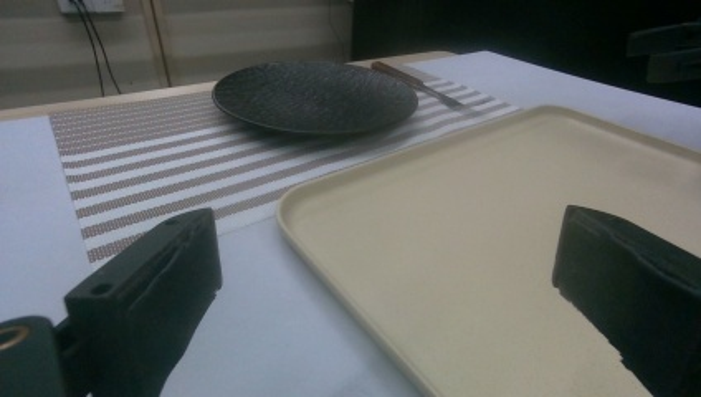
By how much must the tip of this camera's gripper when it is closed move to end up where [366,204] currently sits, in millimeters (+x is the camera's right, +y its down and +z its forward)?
(1, -4, 139)

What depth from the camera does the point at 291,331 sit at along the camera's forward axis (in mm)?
171

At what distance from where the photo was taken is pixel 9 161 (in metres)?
0.270

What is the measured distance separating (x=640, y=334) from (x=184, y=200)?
9.72 inches

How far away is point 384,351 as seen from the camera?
0.543 ft

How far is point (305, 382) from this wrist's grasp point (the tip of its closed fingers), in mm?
85

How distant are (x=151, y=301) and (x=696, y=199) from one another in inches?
15.23

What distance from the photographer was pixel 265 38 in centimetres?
155.1

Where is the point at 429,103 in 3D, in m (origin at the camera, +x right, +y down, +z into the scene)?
(0.093, -0.114, 0.428)

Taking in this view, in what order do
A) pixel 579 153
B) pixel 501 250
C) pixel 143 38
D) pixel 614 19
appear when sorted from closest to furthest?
pixel 501 250, pixel 579 153, pixel 614 19, pixel 143 38

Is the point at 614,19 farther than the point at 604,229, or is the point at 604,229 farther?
the point at 614,19

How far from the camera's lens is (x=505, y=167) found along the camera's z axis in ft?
1.013

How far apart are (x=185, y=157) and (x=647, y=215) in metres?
0.359

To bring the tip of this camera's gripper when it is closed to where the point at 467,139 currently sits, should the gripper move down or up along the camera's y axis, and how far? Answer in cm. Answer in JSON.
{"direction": "up", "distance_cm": 6.4}

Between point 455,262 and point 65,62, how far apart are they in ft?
4.645

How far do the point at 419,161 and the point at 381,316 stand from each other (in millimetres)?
162

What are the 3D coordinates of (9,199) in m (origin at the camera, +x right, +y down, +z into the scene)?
(-0.225, 0.000, 0.234)

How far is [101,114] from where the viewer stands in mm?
346

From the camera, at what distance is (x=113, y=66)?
1231mm

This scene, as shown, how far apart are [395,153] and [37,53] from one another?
4.319 ft

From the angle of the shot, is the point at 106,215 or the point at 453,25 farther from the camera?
the point at 453,25

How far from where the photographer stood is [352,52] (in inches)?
66.52

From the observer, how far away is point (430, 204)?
0.846 ft

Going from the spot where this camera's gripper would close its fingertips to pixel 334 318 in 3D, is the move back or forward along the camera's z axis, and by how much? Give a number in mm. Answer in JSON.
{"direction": "forward", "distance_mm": 65}

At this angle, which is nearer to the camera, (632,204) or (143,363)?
(143,363)

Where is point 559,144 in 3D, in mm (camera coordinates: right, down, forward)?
(208, -54, 356)

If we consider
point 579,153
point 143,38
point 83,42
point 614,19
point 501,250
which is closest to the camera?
point 501,250
